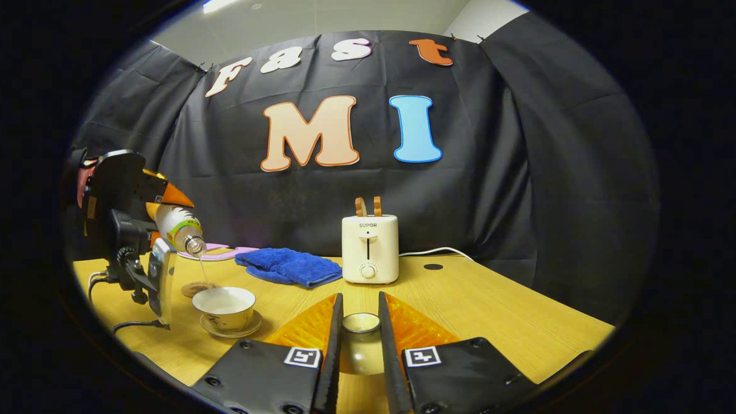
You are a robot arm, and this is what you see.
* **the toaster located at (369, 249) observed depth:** 42.6 centimetres.
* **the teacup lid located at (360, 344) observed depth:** 9.5 centimetres.
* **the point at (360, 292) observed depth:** 39.4 centimetres.
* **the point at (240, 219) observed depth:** 75.5 centimetres.
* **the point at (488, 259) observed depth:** 62.6 centimetres.
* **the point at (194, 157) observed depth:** 74.9 centimetres.
